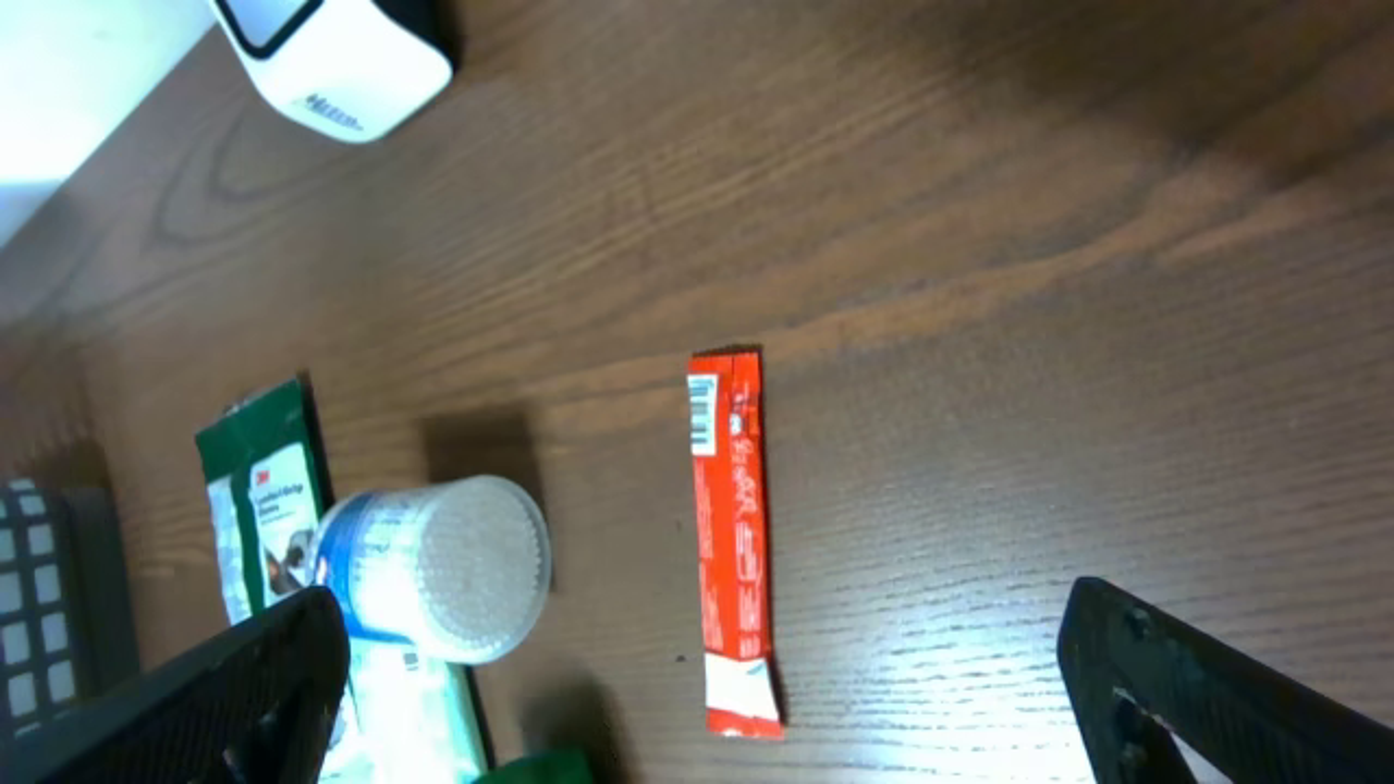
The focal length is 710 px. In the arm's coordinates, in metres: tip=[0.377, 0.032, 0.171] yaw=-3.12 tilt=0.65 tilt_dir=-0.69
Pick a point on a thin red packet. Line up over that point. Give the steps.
Thin red packet: at (724, 373)
Spot straight below the gripper: (945, 477)
Gap right in the image ~ -0.085 m
Gap up in the image ~ 0.037 m
Image right, in the arm's axes = (cos(yaw), sin(yaw)) = (cos(-3.12), sin(-3.12)) = (-1.000, -0.022)
Image up, in the arm's axes = (-sin(yaw), cos(yaw)) = (0.022, -1.000)
Move = gap right * image right + gap up * image up = -0.085 * (-1.000, -0.022) + 0.037 * (0.022, -1.000) = (0.086, -0.035) m
New position = tip + move = (0.377, 0.032) + (0.086, -0.035) = (0.463, -0.003) m
Length of the move = sqrt(0.086**2 + (-0.035)**2) = 0.093 m
Lined up before the move (within 0.02 m)? 0.093 >= 0.02, so no
